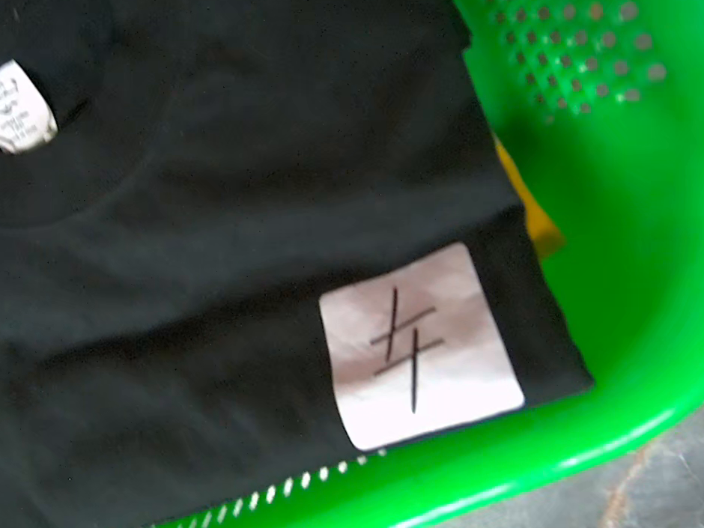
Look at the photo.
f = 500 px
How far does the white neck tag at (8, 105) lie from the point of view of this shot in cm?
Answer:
Its depth is about 18.2 centimetres.
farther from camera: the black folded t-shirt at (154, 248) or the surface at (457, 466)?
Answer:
The black folded t-shirt at (154, 248) sits farther back.
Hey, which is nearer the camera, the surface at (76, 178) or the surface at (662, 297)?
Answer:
The surface at (662, 297), by the look of it.
